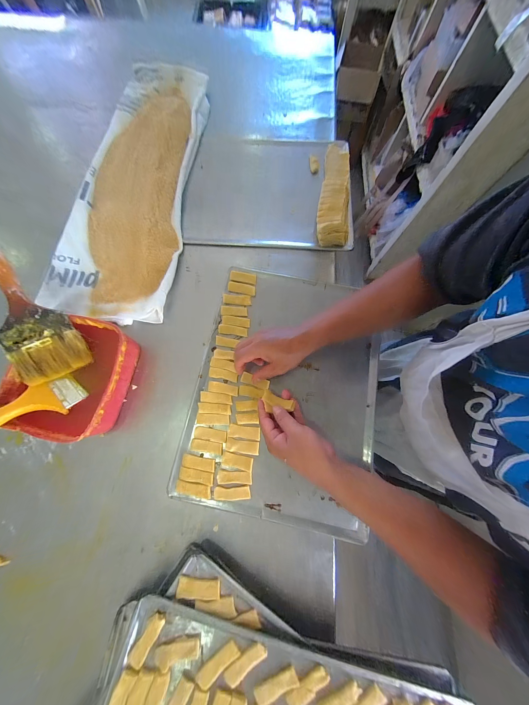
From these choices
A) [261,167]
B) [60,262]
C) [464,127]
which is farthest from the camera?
[464,127]

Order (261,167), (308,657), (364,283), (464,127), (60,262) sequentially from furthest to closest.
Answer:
(364,283) > (464,127) > (261,167) > (60,262) > (308,657)

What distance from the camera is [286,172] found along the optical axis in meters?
0.57

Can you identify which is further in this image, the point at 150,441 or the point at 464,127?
the point at 464,127

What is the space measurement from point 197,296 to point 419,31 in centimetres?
155.8

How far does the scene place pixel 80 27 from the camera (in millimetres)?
817

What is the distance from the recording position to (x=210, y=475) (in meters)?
0.38

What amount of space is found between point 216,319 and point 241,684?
0.52 m

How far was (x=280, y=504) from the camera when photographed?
0.37m

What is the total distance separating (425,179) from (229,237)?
977 millimetres

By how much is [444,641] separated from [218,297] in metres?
0.68

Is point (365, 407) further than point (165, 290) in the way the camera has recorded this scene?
No

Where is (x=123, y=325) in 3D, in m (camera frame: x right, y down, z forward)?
(-0.282, -0.055, 0.452)

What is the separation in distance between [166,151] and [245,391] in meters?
0.65

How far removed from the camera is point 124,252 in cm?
47.7

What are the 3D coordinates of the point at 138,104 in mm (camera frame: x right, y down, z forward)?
(-359, -706, 642)

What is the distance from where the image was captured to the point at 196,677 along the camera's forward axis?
0.28m

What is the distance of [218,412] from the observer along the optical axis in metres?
0.41

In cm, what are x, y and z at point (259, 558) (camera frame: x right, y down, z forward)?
(-0.9, 32.6, 35.6)

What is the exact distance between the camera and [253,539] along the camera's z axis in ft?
1.18

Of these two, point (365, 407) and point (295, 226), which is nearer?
point (365, 407)

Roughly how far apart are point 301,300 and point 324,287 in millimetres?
57

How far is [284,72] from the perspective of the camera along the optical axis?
686mm
